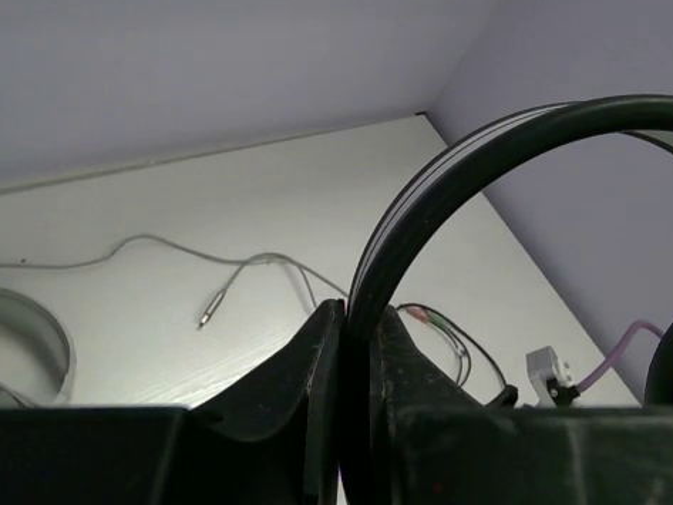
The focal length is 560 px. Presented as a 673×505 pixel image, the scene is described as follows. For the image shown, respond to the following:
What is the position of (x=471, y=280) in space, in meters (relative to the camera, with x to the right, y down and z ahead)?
(0.216, 0.045, 0.876)

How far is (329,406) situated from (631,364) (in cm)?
93.5

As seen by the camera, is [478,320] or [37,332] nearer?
[37,332]

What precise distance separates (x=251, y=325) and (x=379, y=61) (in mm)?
454

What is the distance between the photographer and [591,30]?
785 mm

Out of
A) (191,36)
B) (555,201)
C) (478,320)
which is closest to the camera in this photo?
(191,36)

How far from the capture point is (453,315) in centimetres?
82.4

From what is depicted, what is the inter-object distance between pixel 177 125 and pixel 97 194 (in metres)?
0.135

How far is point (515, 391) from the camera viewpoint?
51.8 centimetres

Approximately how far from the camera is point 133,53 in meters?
0.623

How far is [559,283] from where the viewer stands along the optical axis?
0.941 metres

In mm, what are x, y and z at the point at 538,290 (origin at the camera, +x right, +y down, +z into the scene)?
(342, 65, 919)

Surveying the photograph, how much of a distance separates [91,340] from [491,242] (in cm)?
63.0

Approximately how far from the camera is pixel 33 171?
694 mm

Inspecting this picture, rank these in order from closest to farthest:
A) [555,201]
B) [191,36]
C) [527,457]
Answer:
[527,457] → [191,36] → [555,201]

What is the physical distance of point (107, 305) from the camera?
65.0 cm

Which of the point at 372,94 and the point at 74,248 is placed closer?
the point at 74,248

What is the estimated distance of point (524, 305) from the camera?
88.9 centimetres

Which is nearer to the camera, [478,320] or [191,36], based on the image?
[191,36]

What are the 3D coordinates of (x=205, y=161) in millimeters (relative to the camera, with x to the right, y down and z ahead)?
(-185, -130, 811)

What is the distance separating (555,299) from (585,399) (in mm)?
174

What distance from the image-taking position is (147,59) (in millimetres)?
640

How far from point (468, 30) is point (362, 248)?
0.417 m
